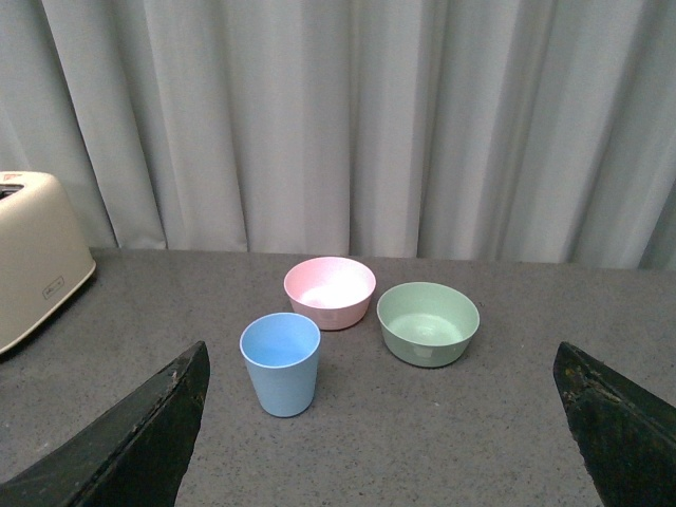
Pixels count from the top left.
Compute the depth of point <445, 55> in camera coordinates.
579 millimetres.
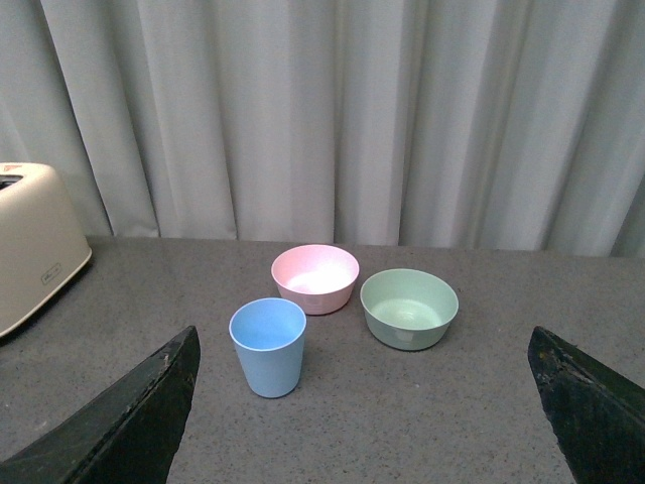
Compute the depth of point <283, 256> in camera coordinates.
584 millimetres.
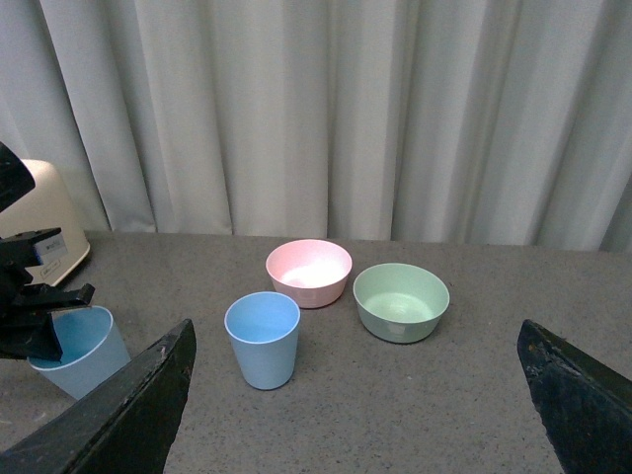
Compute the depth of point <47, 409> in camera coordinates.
405 millimetres.
